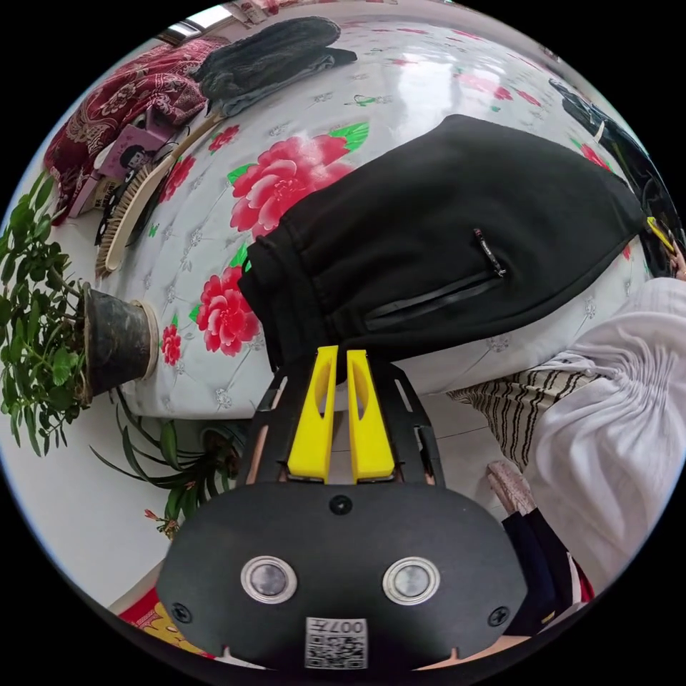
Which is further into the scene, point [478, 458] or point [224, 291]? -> point [478, 458]
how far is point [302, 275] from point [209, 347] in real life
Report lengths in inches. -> 8.0
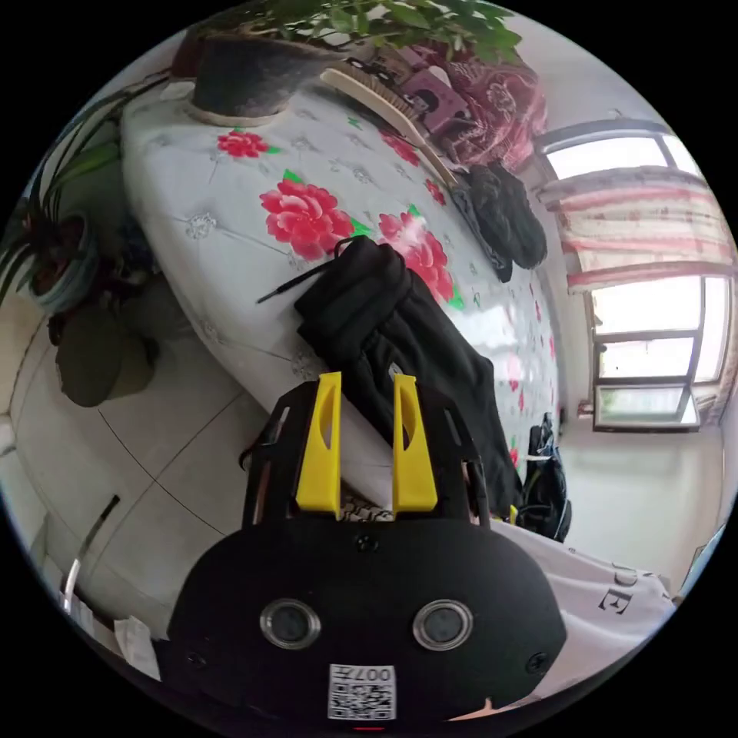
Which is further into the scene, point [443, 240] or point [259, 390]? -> point [443, 240]
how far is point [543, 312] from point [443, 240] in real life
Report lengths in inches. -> 55.0
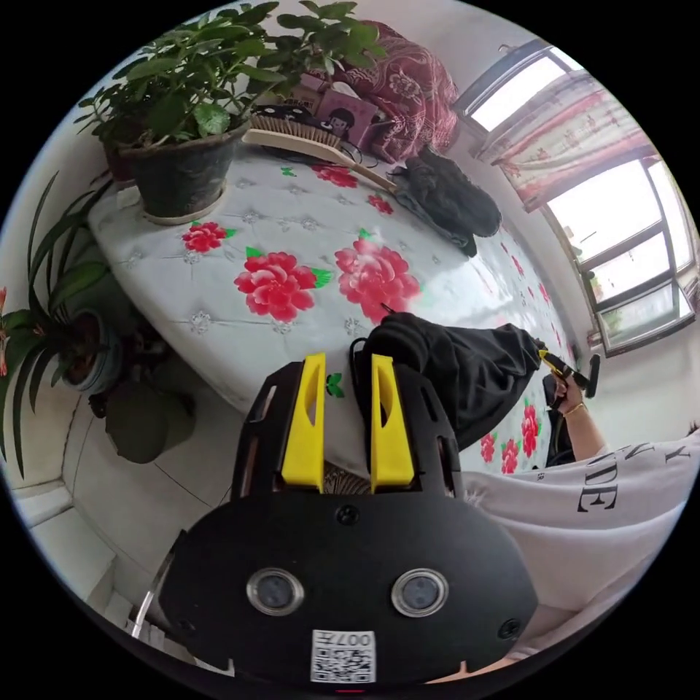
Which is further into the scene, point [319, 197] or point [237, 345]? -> point [319, 197]
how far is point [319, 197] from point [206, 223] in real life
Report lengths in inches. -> 10.4
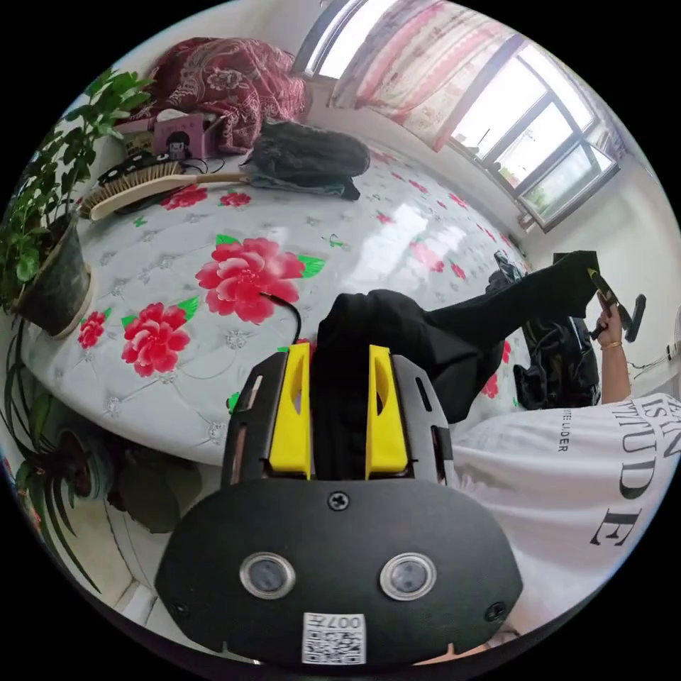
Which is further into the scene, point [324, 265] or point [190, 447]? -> point [324, 265]
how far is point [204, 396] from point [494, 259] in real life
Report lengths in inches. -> 58.3
